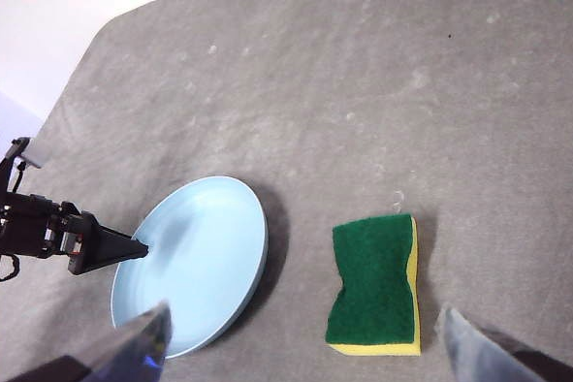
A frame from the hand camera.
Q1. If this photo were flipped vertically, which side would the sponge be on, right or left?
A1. right

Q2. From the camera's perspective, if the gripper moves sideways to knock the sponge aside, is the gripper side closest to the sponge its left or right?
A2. right

